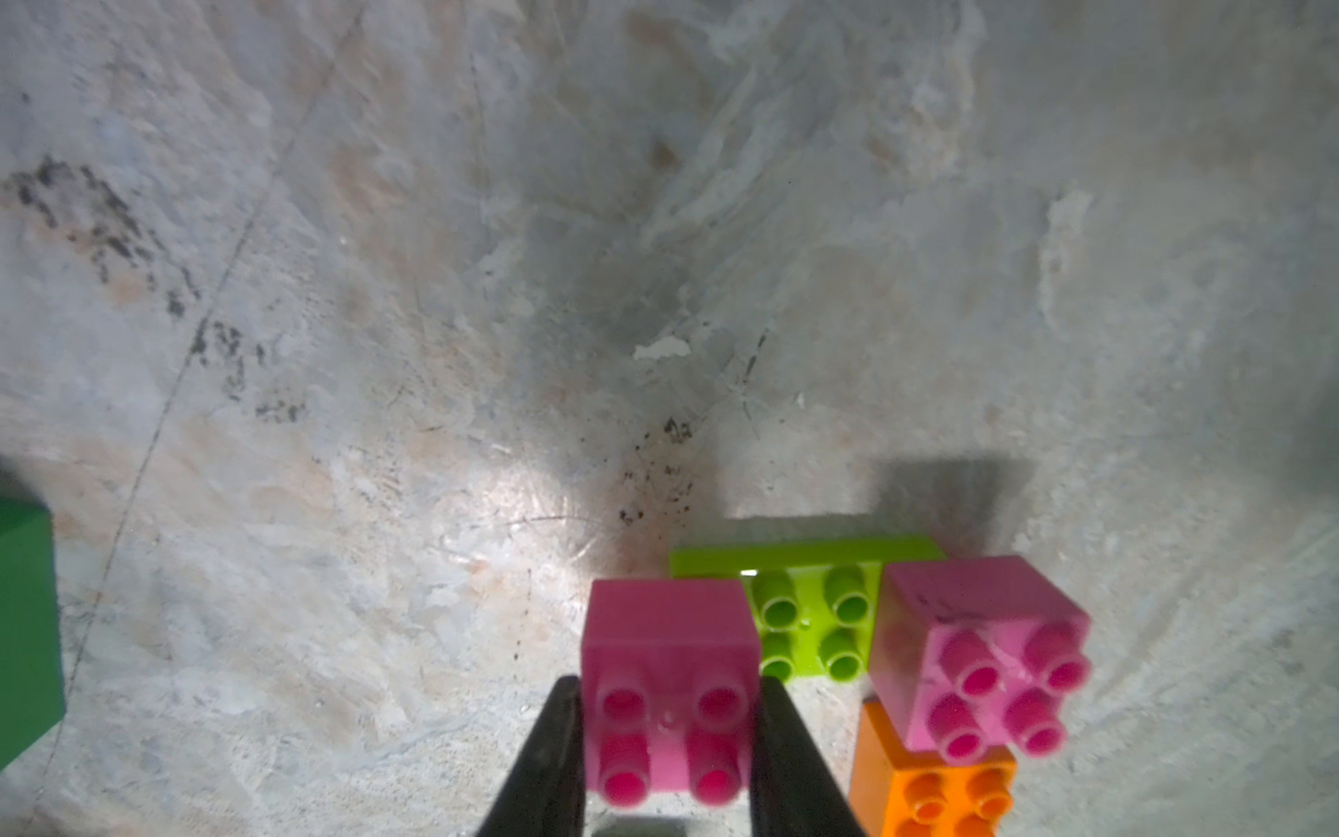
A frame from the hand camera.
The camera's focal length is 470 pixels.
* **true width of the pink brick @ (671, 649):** 0.03 m.
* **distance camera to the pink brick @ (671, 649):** 0.09 m.
